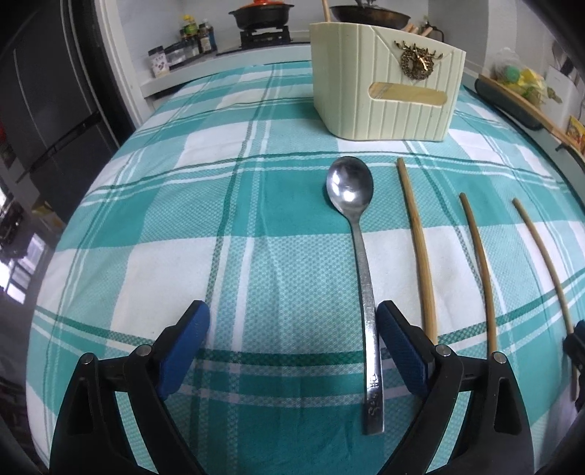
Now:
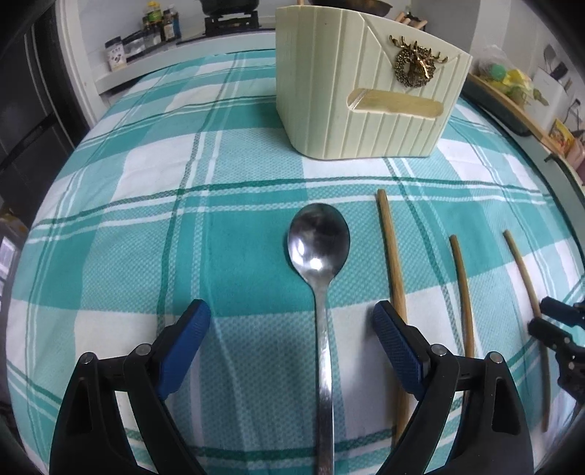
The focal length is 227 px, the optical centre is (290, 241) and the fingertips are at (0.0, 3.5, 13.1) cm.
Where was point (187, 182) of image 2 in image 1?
[244, 153]
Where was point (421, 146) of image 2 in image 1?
[433, 131]
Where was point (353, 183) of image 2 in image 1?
[377, 155]
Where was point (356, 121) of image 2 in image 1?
[377, 108]
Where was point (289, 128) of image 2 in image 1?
[325, 118]
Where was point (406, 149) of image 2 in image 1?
[420, 133]
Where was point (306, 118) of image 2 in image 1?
[338, 108]
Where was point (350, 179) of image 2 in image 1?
[375, 152]
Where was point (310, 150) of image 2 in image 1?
[343, 132]
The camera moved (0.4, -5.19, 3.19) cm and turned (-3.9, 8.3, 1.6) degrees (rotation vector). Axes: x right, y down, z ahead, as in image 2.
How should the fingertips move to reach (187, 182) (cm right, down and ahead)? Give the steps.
Same point in image 1: (244, 153)
Lens distortion: significant, but it mostly cancels in the depth
Corrected for the turn = (244, 153) rotated by (3.9, -8.3, -1.6) degrees = (204, 132)
Shift in y = 132 - 182 = -50 px
Pixels from centre = 132 - 241 = -109 px
Depth = (focal length · move down - pixels from centre · move ahead) / shift = (227 · (-5.19) - (-109) · 3.19) / (-50) = (-1178.13 - (-347.71)) / (-50) = -830.42 / (-50) = 16.6 cm
Right of the camera ≈ -8.4 cm
Down from the camera ≈ -4.8 cm
From the fingertips = (right, down, depth) - fingertips = (-8.4, -4.8, 16.6) - (0.0, 3.5, 13.1) = (-8.4, -8.3, 3.5) cm
Between the fingers? no
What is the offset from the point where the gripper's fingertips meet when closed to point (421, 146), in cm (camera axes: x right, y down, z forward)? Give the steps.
Same point in image 1: (433, 131)
Lens distortion: too large to triangulate
Depth ≈ 17.5 cm
Right of the camera ≈ 12.4 cm
Down from the camera ≈ -9.1 cm
From the fingertips = (right, down, depth) - fingertips = (12.4, -9.1, 17.5) - (0.0, 3.5, 13.1) = (12.4, -12.6, 4.4) cm
Between the fingers? no
